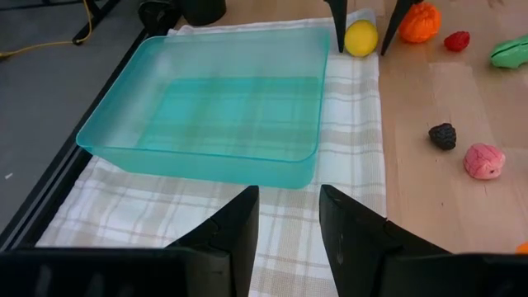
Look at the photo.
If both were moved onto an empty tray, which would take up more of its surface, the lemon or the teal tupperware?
The teal tupperware
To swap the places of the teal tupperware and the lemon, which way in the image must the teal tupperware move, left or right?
Right
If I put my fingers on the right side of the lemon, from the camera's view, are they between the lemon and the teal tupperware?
No
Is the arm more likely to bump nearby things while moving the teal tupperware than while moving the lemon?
Yes
